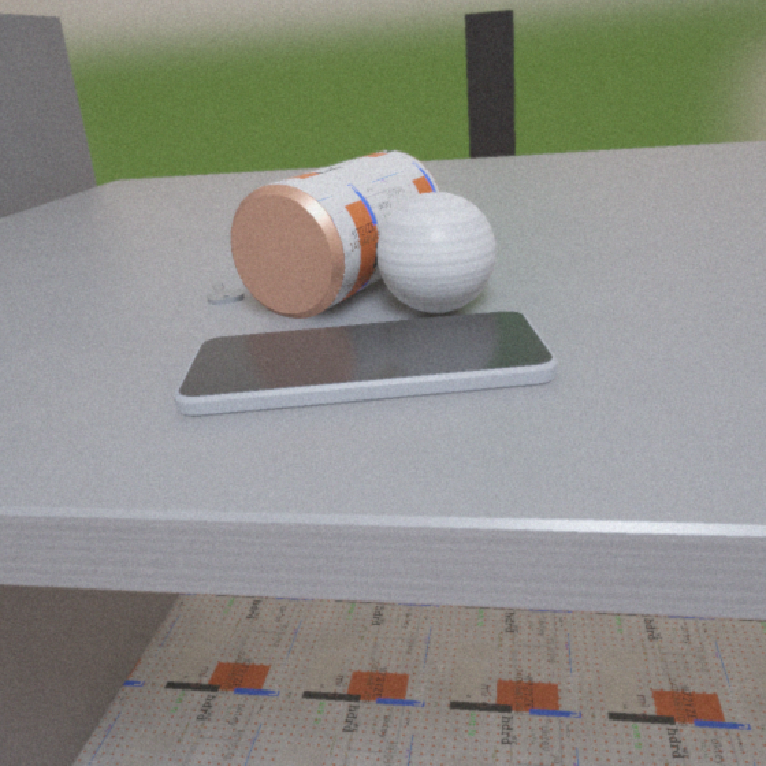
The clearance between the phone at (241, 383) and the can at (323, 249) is 1.1 in.
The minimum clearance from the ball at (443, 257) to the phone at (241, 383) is 0.5 in.
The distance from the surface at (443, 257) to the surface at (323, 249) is 2.2 in.
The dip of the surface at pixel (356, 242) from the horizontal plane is 84 degrees.
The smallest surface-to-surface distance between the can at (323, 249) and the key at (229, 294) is 0.9 in.
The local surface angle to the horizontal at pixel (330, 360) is 0 degrees.
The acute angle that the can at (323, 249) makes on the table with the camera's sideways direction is 62 degrees.
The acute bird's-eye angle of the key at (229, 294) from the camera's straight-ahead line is 18 degrees.
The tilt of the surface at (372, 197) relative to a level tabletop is 54 degrees.
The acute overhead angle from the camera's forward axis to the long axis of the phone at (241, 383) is 89 degrees.
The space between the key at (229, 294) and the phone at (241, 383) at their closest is 3.1 in.
